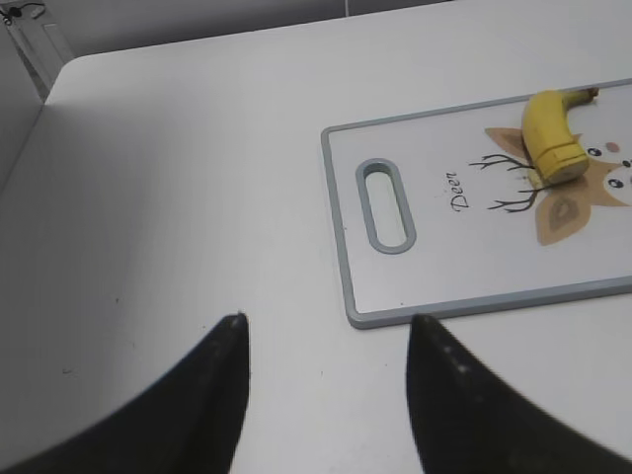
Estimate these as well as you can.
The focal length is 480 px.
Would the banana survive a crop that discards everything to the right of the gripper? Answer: No.
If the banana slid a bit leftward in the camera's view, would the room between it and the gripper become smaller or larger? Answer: Smaller.
